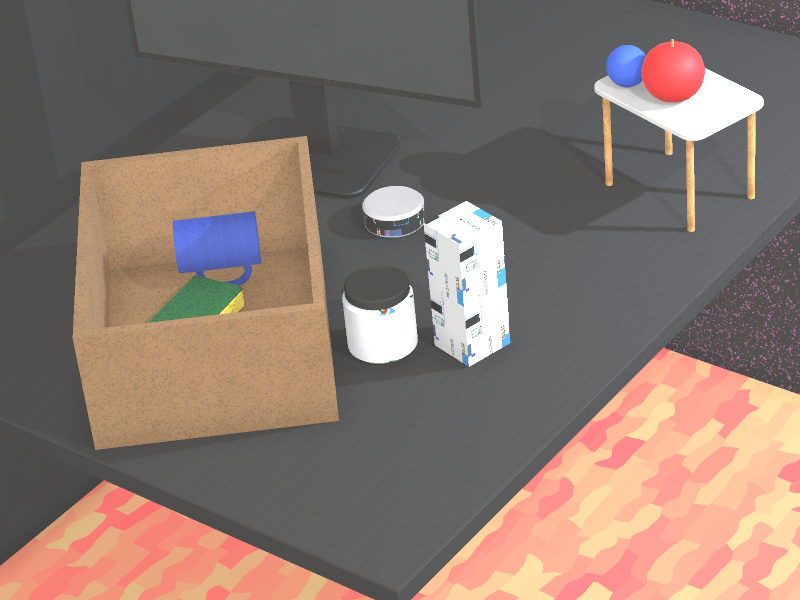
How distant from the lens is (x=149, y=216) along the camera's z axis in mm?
3136

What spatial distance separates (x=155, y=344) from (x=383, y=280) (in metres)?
0.320

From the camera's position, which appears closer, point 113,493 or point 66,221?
point 66,221

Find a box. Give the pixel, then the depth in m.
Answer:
(467, 283), 2.871 m

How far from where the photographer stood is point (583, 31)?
362.0cm

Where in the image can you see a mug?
(217, 244)

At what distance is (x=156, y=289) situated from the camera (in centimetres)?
313.3

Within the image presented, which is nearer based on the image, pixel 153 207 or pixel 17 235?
pixel 153 207

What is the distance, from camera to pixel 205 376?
2816 mm

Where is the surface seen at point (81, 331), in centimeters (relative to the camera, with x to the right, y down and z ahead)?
(-37.8, 3.7, 277.6)

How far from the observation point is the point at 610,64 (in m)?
3.135

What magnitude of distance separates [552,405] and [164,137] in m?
1.138

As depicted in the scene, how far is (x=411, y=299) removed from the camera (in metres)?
2.933

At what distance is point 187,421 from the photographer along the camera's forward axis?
2852mm

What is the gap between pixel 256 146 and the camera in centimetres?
309.0

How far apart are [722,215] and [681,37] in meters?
0.499

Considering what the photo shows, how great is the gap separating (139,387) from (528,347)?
1.639 feet

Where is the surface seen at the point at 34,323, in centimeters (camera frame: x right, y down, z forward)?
(-48.4, 3.1, 309.7)
